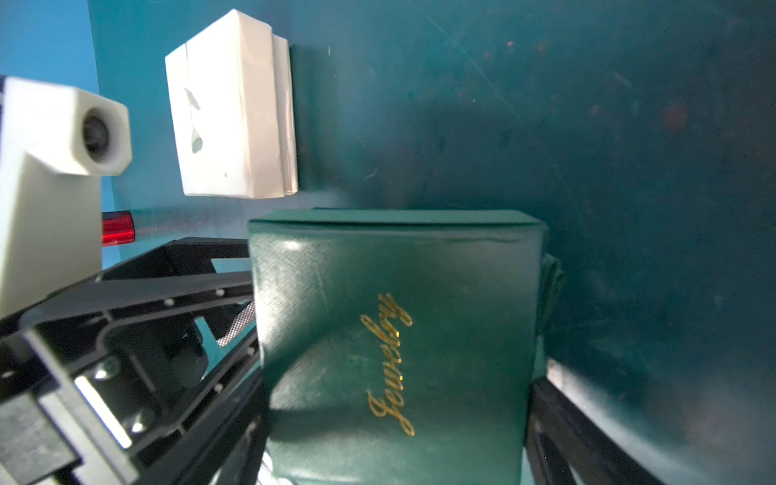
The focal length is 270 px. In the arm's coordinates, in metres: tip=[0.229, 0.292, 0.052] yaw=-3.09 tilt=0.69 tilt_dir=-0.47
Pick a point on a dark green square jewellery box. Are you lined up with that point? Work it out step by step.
Dark green square jewellery box: pixel (400, 308)
Going straight down, the gripper lands at: (401, 390)
Gap right in the picture ≈ 0.008 m
Gap up in the picture ≈ 0.035 m
Picture right, in the arm's axes = (cos(yaw), sin(yaw)) = (cos(-3.09), sin(-3.09)) = (-0.999, -0.052)
Picture up, in the arm's axes = (-sin(yaw), cos(yaw)) = (0.052, -0.999)
Move = gap right * picture right + gap up * picture up = 0.008 * (-0.999, -0.052) + 0.035 * (0.052, -0.999) = (-0.006, -0.035) m
New position = tip + move = (0.229, 0.292) + (-0.006, -0.035) = (0.223, 0.257) m
Distance to move = sqrt((-0.006)^2 + (-0.035)^2) = 0.036 m
Lined up (within 0.02 m)? 0.036 >= 0.02, so no
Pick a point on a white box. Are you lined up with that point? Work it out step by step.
White box: pixel (230, 69)
Going straight down, the gripper lands at: (401, 390)
Gap right in the picture ≈ -0.108 m
Gap up in the picture ≈ 0.123 m
Picture right, in the arm's axes = (cos(yaw), sin(yaw)) = (cos(-3.09), sin(-3.09)) = (-0.999, -0.052)
Picture up, in the arm's axes = (-sin(yaw), cos(yaw)) = (0.052, -0.999)
Move = gap right * picture right + gap up * picture up = -0.108 * (-0.999, -0.052) + 0.123 * (0.052, -0.999) = (0.114, -0.117) m
New position = tip + move = (0.229, 0.292) + (0.114, -0.117) = (0.343, 0.175) m
Distance to move = sqrt(0.114^2 + (-0.117)^2) = 0.163 m
Lined up (within 0.02 m)? 0.163 >= 0.02, so no
